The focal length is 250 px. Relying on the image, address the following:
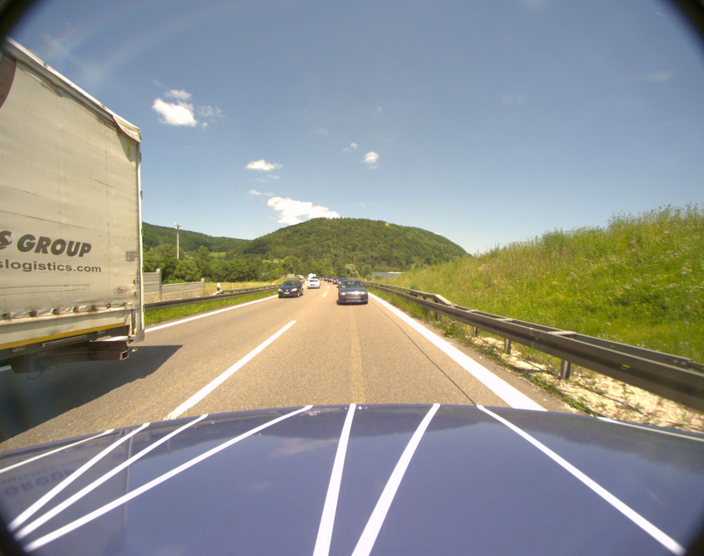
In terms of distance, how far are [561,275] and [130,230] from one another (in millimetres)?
12293

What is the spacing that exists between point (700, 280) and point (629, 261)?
2.18 metres

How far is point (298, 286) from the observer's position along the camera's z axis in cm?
2088

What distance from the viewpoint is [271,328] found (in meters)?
8.51

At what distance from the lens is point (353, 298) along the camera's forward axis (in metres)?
14.2

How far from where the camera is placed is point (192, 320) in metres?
10.4

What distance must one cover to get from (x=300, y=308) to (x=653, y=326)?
41.1 ft

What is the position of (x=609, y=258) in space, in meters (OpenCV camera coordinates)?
(8.78, -0.76, 8.49)

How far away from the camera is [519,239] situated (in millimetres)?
14961

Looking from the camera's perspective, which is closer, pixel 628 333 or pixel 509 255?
pixel 628 333

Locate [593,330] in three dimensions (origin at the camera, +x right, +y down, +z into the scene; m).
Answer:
(5.83, 1.21, 5.99)

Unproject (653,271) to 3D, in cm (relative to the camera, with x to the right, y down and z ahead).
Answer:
(837, -24, 690)

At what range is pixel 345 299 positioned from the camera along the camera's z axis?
13310 millimetres

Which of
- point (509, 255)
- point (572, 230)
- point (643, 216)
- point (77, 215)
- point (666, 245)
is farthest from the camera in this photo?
point (509, 255)

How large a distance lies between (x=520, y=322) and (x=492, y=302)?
2.98 metres

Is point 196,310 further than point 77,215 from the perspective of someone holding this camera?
Yes

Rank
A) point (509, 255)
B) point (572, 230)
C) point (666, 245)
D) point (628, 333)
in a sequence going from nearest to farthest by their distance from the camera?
point (628, 333) < point (666, 245) < point (572, 230) < point (509, 255)

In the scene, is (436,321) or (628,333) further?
(436,321)

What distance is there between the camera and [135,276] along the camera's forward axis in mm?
3813

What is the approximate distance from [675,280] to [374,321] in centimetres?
778

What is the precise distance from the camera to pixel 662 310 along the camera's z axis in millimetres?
5485

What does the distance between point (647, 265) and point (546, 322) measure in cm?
367

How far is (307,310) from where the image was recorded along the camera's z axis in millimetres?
12672
